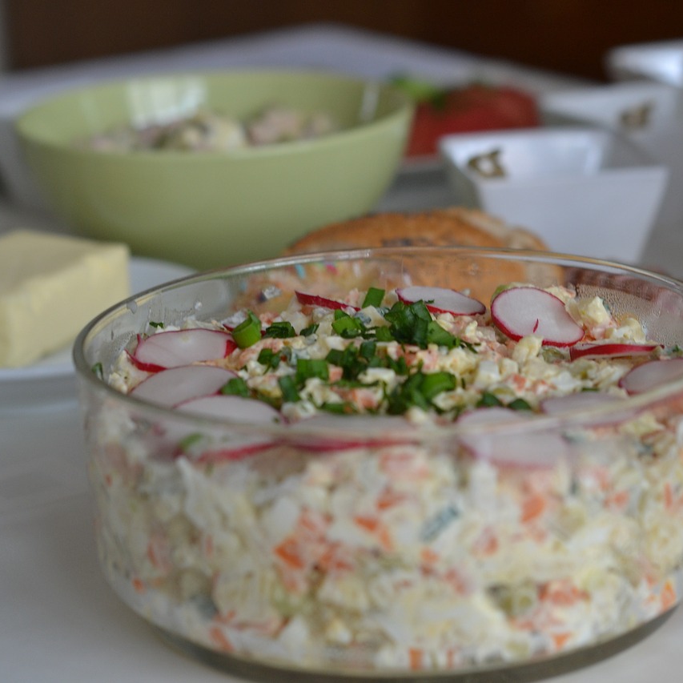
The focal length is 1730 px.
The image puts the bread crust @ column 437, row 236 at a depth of seventy-six centimetres.
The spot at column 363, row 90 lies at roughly ninety-seven centimetres from the camera.
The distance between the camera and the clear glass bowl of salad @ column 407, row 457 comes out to forty-nine centimetres.
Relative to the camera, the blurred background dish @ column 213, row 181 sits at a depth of eighty-two centimetres.
